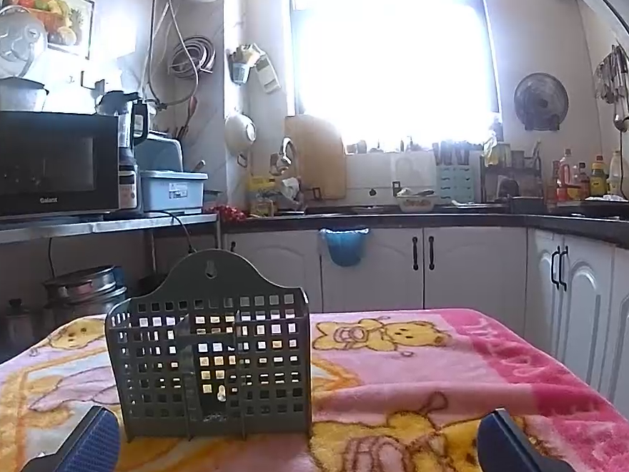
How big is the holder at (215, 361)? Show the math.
Physical size ≈ 17.4 cm
Edge pixels: (205, 250), (212, 435)
Size in pixels = √((212 - 205)² + (435 - 250)²) = 185 px
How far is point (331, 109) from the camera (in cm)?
226.7
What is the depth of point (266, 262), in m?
1.820
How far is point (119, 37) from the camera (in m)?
1.605
